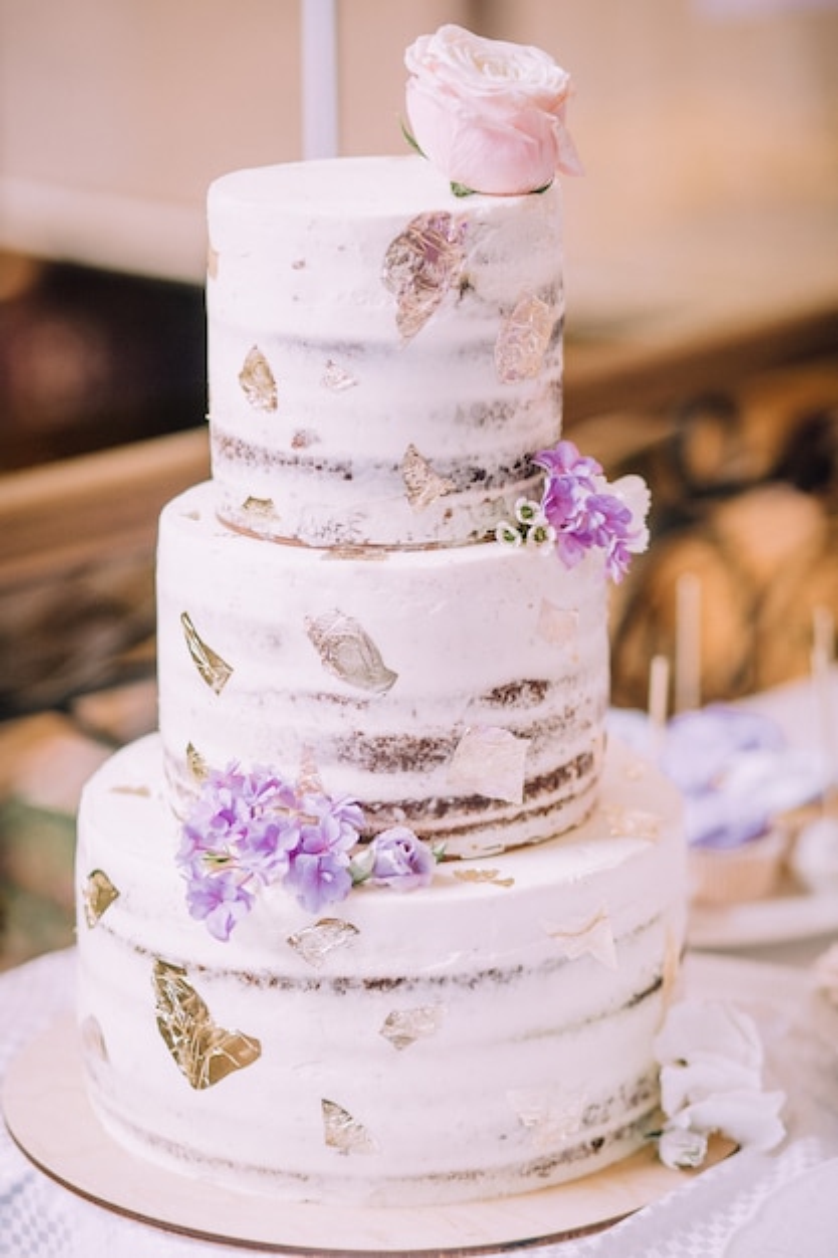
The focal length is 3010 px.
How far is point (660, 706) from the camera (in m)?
1.657
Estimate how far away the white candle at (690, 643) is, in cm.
175.2
